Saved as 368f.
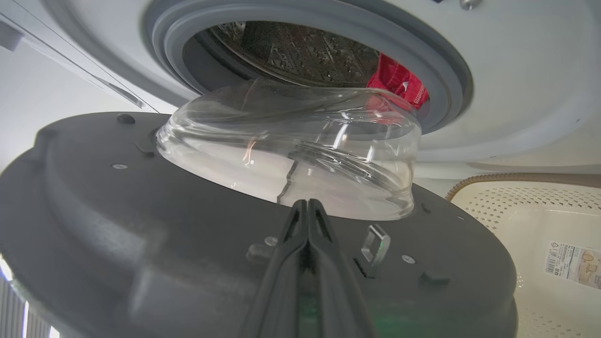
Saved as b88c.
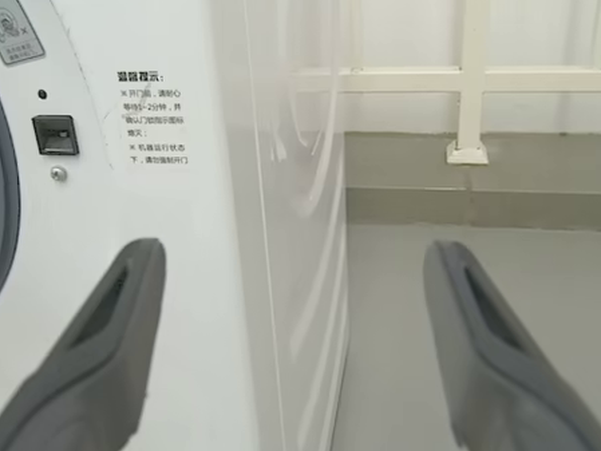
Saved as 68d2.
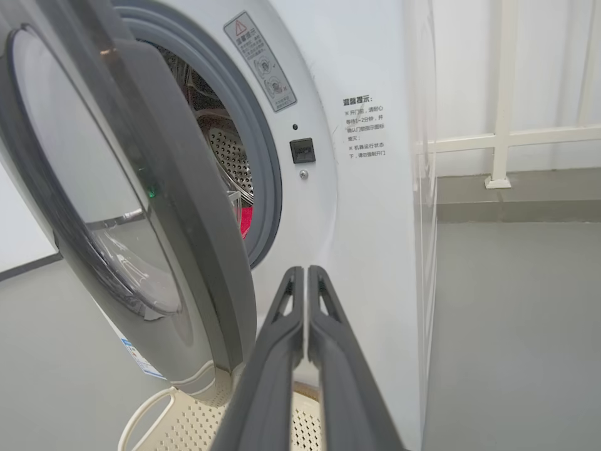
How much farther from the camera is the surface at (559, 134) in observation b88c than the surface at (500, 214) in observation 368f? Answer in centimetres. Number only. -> 90
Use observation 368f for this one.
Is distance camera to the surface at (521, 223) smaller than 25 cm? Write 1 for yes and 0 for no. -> 0
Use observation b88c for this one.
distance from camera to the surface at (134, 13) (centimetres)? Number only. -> 27
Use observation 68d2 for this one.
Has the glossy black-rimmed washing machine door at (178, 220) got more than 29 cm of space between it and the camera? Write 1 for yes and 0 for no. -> 0
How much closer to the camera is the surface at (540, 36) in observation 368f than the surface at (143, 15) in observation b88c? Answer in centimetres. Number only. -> 17
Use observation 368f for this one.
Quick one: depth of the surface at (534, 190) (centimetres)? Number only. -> 34
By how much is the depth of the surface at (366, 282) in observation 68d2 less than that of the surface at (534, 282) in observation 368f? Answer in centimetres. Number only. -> 7
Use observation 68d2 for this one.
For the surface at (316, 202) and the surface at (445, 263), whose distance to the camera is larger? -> surface at (445, 263)
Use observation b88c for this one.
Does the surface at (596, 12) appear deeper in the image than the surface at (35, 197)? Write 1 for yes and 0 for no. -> 1
